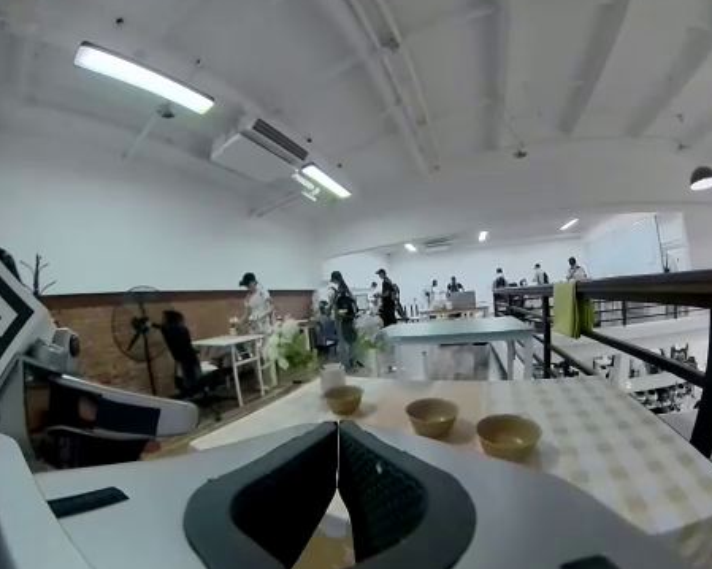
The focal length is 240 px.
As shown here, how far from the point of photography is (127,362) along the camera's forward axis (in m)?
1.826

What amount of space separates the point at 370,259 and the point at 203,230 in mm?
3525

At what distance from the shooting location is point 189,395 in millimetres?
2098

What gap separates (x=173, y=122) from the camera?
76.32 inches

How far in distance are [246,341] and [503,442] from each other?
2496 mm

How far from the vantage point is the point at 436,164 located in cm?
380.7

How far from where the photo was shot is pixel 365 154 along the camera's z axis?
356.4cm

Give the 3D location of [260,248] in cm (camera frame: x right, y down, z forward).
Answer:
(-156.8, -62.7, 377.3)

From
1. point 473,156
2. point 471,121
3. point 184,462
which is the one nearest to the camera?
point 184,462

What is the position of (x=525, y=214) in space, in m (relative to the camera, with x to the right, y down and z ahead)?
(2.629, -1.113, 3.306)

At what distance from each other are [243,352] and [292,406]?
2222mm

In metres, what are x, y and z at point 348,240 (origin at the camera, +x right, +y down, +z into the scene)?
(-0.148, -0.870, 4.651)

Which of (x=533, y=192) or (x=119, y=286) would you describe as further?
(x=533, y=192)

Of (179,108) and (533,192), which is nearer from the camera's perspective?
(179,108)

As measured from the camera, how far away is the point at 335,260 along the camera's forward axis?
16.807ft

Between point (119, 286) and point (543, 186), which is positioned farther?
point (543, 186)

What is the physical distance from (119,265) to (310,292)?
3296mm

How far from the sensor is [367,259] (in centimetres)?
547.9

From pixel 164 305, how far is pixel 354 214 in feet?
11.664

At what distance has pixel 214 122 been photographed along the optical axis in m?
2.158

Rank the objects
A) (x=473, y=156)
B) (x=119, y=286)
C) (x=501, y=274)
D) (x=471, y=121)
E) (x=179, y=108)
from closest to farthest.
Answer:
(x=179, y=108) < (x=119, y=286) < (x=471, y=121) < (x=473, y=156) < (x=501, y=274)

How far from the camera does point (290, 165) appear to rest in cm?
272.1

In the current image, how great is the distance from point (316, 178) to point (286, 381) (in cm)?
284.8
